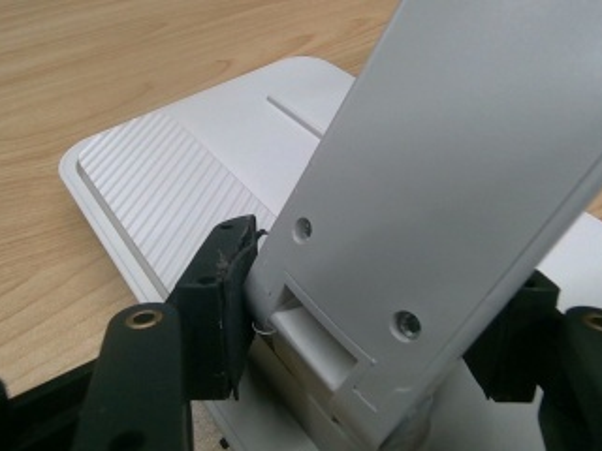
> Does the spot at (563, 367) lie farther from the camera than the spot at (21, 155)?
No.
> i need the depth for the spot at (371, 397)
6.7 cm.
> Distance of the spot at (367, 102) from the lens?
6.3 cm.
